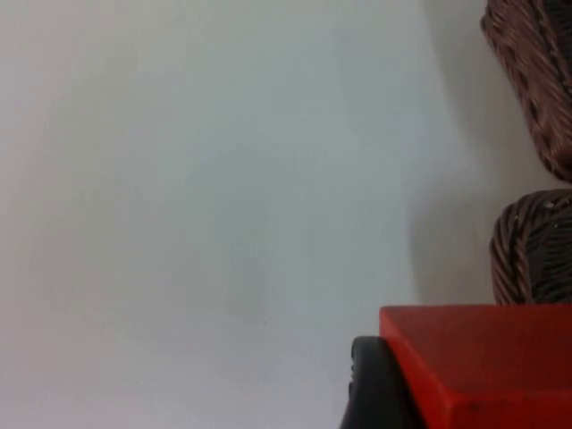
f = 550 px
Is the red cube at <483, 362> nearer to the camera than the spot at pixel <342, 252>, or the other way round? red cube at <483, 362>
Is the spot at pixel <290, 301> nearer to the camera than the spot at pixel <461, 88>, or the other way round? spot at pixel <290, 301>
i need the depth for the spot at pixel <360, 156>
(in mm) 340
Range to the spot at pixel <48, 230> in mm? 296
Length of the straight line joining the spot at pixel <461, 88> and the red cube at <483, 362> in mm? 311
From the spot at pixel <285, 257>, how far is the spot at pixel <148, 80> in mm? 138
